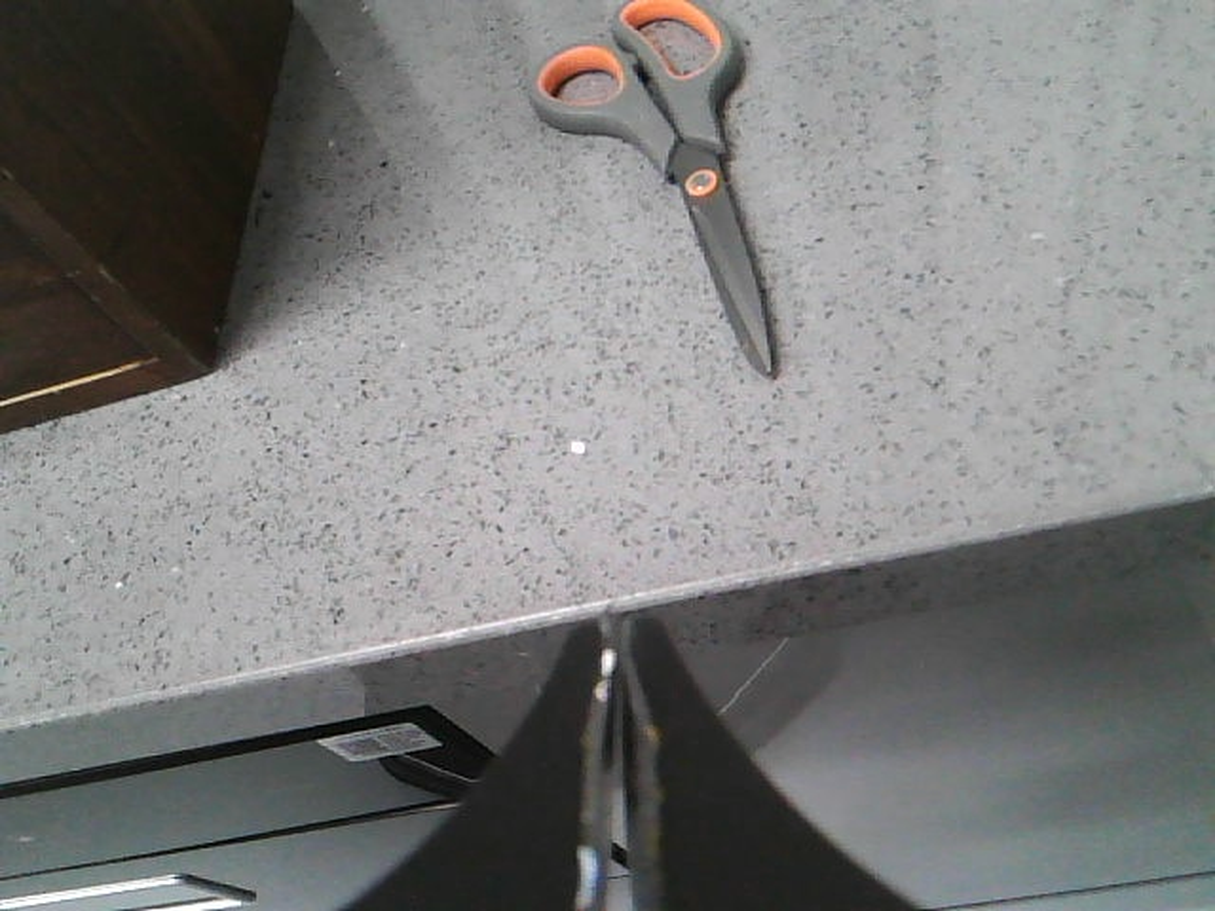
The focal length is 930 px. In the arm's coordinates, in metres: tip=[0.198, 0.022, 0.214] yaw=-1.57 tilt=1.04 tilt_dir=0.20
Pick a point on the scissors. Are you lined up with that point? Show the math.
Scissors: pixel (659, 109)
Where the gripper would land if lowered straight down: (779, 868)
Error right in the picture ≈ -0.007 m
Error up in the picture ≈ 0.257 m
Picture right, in the arm's axes = (cos(yaw), sin(yaw)) = (cos(-1.57), sin(-1.57)) = (0.001, -1.000)
Picture up, in the arm's axes = (-sin(yaw), cos(yaw)) = (1.000, 0.001)
Move = error right × picture right + error up × picture up = -0.007 × (0.001, -1.000) + 0.257 × (1.000, 0.001) = (0.257, 0.007) m
Target = tip + move = (0.198, 0.022) + (0.257, 0.007) = (0.455, 0.029) m
Length of the move = √(0.257² + 0.007²) = 0.257 m
Lined up (within 0.02 m)? 0.257 ≥ 0.02, so no
